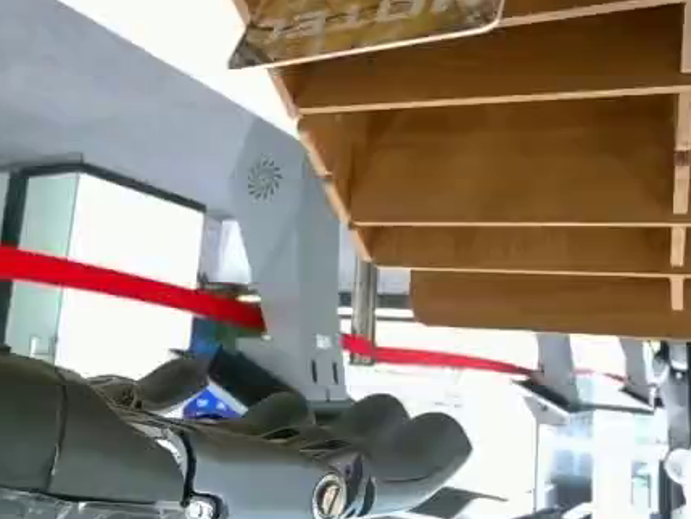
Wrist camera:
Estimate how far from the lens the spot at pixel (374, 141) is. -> 242 mm
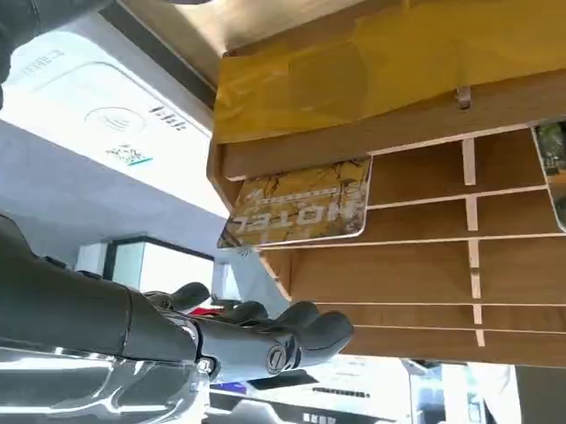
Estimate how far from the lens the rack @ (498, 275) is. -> 195 mm
